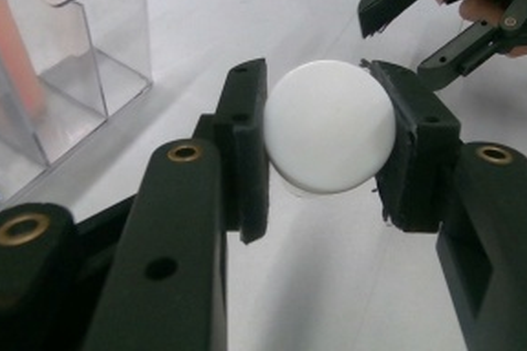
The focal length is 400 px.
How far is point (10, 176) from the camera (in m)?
0.19
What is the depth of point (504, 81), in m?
0.34
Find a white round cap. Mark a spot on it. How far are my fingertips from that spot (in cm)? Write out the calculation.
Where the fingertips would meet: at (308, 114), depth ~ 10.8 cm
White round cap: at (330, 121), depth ~ 9.5 cm
Ahead = object depth - fingertip depth = 9.5 - 10.8 = -1.3 cm
Right of the fingertips ~ 0.5 cm
Down from the fingertips ~ 0.2 cm
Total distance = sqrt(ahead**2 + right**2 + down**2) = sqrt((-1.3)**2 + 0.5**2 + 0.2**2) = 1.4 cm
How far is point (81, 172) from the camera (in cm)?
21.0
